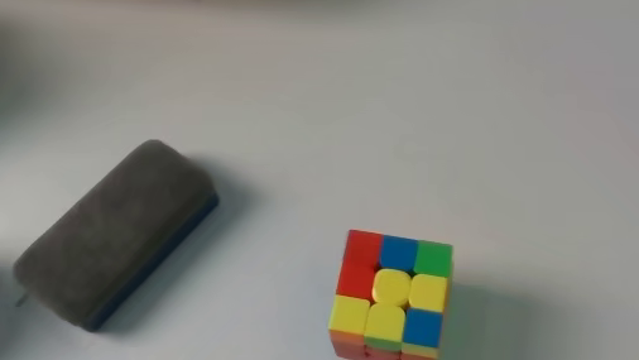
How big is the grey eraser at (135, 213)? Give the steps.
True size ~ 11.0 cm
Edge pixels: (46, 306), (187, 160)
Size in pixels = sqrt((187 - 46)**2 + (306 - 160)**2) = 203 px
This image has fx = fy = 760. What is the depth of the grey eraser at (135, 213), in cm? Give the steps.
Depth = focal length * true size / size in pixels = 760 * 11.0 / 203 = 41.2 cm
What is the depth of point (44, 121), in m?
0.496
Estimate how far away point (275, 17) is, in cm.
52.1
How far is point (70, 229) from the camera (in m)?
0.430
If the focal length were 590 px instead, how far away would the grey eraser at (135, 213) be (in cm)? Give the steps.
Depth = focal length * true size / size in pixels = 590 * 11.0 / 203 = 32.0 cm
